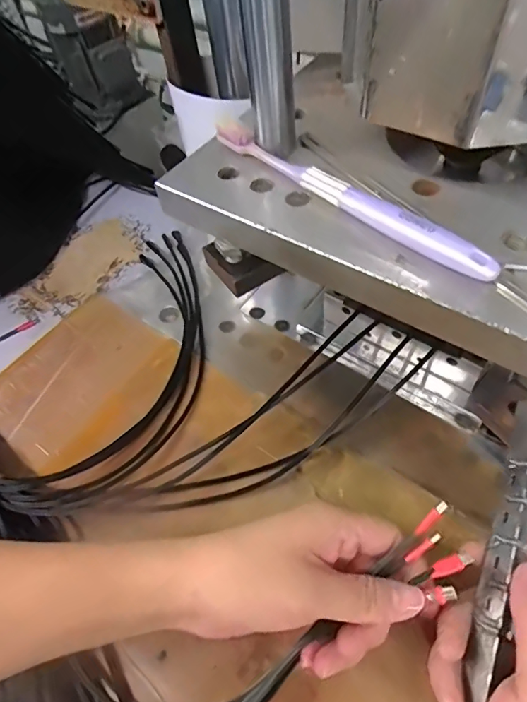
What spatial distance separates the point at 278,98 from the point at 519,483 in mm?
260

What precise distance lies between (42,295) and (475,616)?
0.52 m

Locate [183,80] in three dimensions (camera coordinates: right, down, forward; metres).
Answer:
(-0.067, -0.224, 0.379)

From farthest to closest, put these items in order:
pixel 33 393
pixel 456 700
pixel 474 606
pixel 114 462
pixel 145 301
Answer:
pixel 145 301 → pixel 33 393 → pixel 114 462 → pixel 474 606 → pixel 456 700

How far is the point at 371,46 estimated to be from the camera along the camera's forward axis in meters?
0.19

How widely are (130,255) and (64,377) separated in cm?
20.6

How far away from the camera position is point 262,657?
28.6 cm

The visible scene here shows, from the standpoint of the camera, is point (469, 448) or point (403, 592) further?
point (469, 448)

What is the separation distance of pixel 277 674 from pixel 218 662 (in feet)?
0.14

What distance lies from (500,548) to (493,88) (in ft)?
0.76

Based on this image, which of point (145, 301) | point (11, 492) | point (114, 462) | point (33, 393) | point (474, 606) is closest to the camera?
point (474, 606)

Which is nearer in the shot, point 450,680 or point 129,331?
point 450,680

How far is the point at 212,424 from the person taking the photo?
1.271ft

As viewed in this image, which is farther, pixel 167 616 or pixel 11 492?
pixel 11 492

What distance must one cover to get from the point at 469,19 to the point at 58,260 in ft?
1.74

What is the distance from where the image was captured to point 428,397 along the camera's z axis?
38.0 cm

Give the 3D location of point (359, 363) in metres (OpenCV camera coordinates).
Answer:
(0.085, 0.011, 0.406)

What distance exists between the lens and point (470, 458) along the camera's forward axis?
0.34 metres

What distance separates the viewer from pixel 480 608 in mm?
247

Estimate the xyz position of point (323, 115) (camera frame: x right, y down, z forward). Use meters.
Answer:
(0.039, -0.155, 0.301)

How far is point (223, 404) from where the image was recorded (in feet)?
1.30

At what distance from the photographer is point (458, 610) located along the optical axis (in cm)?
24.9

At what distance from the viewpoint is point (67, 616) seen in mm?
242
